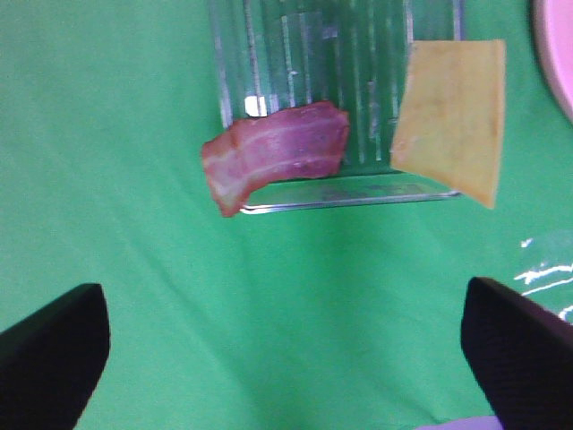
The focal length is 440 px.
Query: How far does the spot at [191, 363] sit from the yellow cheese slice located at [452, 117]? (Unit: centimetres) A rough figure will do. Write numbers in words.
Result: Twenty-five centimetres
Query: Camera distance of the yellow cheese slice located at [452, 117]? (Unit: centimetres) A rough figure will do. Write numbers in words.
Result: Twenty-five centimetres
Query: Is it more than 20 centimetres from the camera to the spot at [312, 303]? Return a boolean.
Result: True
Query: In this picture, how far from the camera is the spot at [438, 176]? (Unit: centimetres) A rough figure will do. Write numbers in words.
Result: Twenty-six centimetres
Query: Checking: how far is the spot at [76, 51] from my camera right now? (Unit: centimetres) A rough figure will do. Write numbers in words.
Result: Twenty-eight centimetres
Query: Give the depth of the spot at [12, 38] relative to the camera. (Unit: centimetres) A rough figure will do. Write numbers in words.
Result: Twenty-eight centimetres
